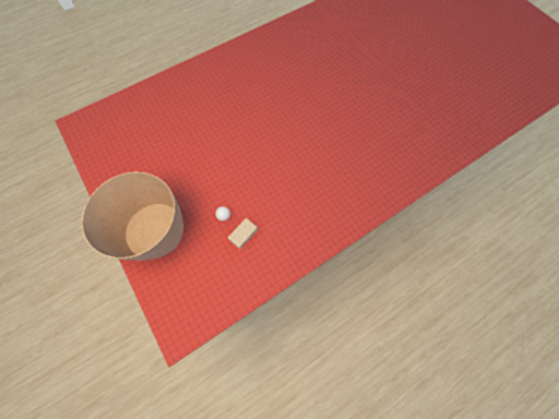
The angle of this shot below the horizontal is 70 deg.
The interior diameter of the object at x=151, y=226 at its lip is 226 mm.
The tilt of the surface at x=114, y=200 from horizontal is 81 deg.
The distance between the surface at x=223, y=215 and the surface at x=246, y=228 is 79 mm.
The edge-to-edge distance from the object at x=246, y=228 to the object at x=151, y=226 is 133 mm.
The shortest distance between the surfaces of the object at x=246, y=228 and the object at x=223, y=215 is 44 mm.
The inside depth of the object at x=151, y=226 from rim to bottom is 160 mm.
